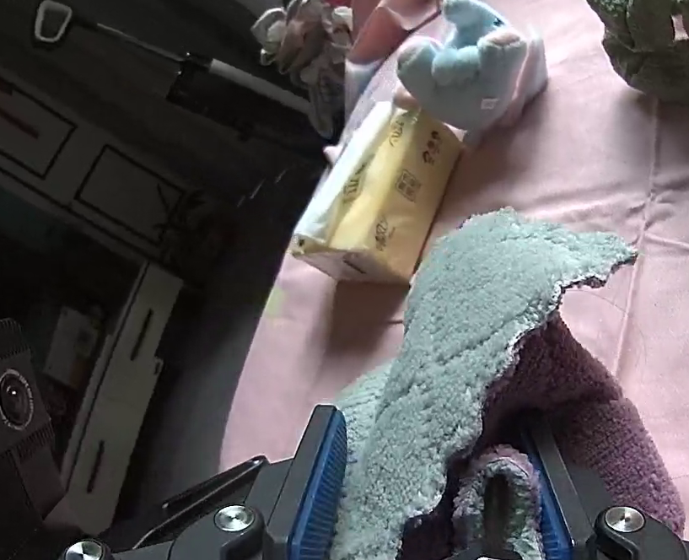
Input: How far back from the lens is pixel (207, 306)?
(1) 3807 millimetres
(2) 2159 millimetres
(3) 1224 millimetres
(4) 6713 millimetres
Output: 2
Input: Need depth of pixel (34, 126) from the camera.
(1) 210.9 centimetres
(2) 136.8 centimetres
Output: 1
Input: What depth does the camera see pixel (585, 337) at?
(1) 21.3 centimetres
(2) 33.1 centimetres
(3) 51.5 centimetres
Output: 1
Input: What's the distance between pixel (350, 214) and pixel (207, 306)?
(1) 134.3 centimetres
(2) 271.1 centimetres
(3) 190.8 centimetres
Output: 3
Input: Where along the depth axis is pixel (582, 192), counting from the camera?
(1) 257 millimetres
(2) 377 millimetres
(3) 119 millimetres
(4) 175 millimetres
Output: 1
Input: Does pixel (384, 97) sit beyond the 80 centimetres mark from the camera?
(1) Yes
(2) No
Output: 2
